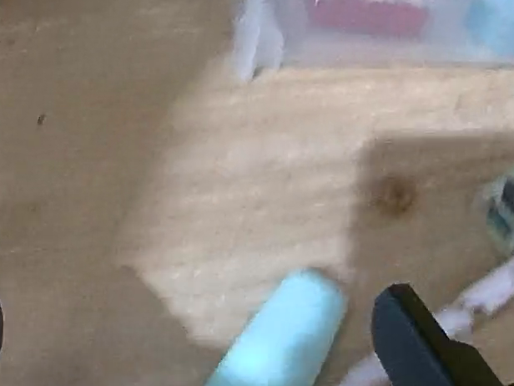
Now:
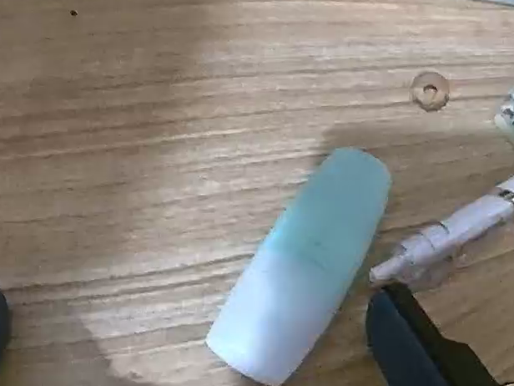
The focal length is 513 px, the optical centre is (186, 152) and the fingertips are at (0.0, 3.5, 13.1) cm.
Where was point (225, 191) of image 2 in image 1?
[183, 318]
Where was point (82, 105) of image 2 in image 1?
[49, 224]
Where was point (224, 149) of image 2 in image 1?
[183, 272]
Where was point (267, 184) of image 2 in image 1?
[224, 310]
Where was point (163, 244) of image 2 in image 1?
[124, 371]
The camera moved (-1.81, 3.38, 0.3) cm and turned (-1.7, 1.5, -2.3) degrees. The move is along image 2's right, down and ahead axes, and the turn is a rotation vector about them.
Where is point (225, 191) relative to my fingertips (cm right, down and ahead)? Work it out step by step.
In image 1: (183, 318)
Lens distortion: small
With the camera's turn undone = (183, 318) rotated by (1.7, -1.5, 2.3) degrees = (163, 301)
Disparity in y = 301 - 191 = 110 px
Pixels from centre = 301 - 152 = 149 px
Depth = (focal length * move down - pixels from centre * move ahead) / disparity = (513 * 3.38 - 149 * 0.3) / 110 = (1733.94 - 44.7) / 110 = 1689.24 / 110 = 15.4 cm
Right of the camera = (x - centre x) * depth / focal length = (225 - 186) * 15.4 / 513 = 1.2 cm
Down from the camera = (y - centre y) * depth / focal length = (191 - 152) * 15.4 / 513 = 1.2 cm
Offset = (right, down, depth) - fingertips = (1.2, 1.2, 15.4) - (0.0, 3.5, 13.1) = (1.2, -2.3, 2.3) cm
Between the fingers? no
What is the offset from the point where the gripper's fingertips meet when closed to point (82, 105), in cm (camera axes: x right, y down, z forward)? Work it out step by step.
In image 1: (49, 224)
Lens distortion: small
With the camera's turn undone = (49, 224) rotated by (1.7, -1.5, 2.3) degrees = (33, 203)
Disparity in y = 203 - 105 = 98 px
Pixels from centre = 203 - 152 = 51 px
Depth = (focal length * move down - pixels from centre * move ahead) / disparity = (513 * 3.38 - 51 * 0.3) / 98 = (1733.94 - 15.3) / 98 = 1718.64 / 98 = 17.5 cm
Right of the camera = (x - centre x) * depth / focal length = (82 - 186) * 17.5 / 513 = -3.5 cm
Down from the camera = (y - centre y) * depth / focal length = (105 - 152) * 17.5 / 513 = -1.6 cm
Offset = (right, down, depth) - fingertips = (-3.5, -1.6, 17.5) - (0.0, 3.5, 13.1) = (-3.5, -5.1, 4.4) cm
Between the fingers? no
